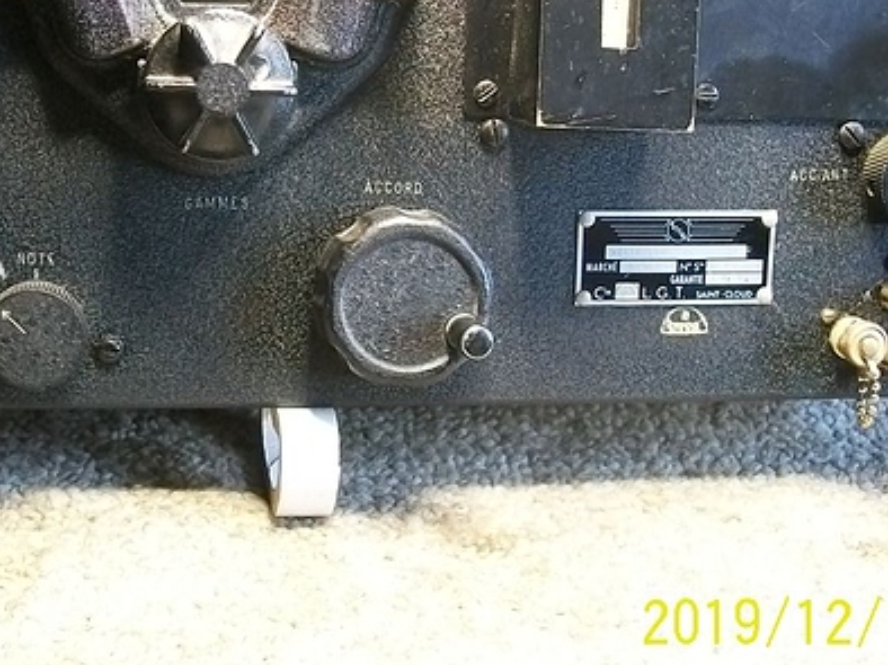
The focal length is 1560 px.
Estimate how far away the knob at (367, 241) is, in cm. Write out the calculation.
Endpoints: (405, 209), (405, 386)
Actual size ≈ 5.5 cm
Size in the image = 386 - 209 = 177 px
Depth = focal length · actual size / size in the image = 1560 · 5.5 / 177 = 48.5 cm
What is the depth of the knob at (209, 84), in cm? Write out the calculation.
Endpoints: (139, 84), (297, 84)
Actual size ≈ 4.9 cm
Size in the image = 297 - 139 = 158 px
Depth = focal length · actual size / size in the image = 1560 · 4.9 / 158 = 48.4 cm
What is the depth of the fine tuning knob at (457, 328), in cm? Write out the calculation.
Endpoints: (406, 209), (406, 386)
Actual size ≈ 5.5 cm
Size in the image = 386 - 209 = 177 px
Depth = focal length · actual size / size in the image = 1560 · 5.5 / 177 = 48.5 cm
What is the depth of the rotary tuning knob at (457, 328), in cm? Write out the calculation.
Endpoints: (406, 209), (406, 386)
Actual size ≈ 5.5 cm
Size in the image = 386 - 209 = 177 px
Depth = focal length · actual size / size in the image = 1560 · 5.5 / 177 = 48.5 cm
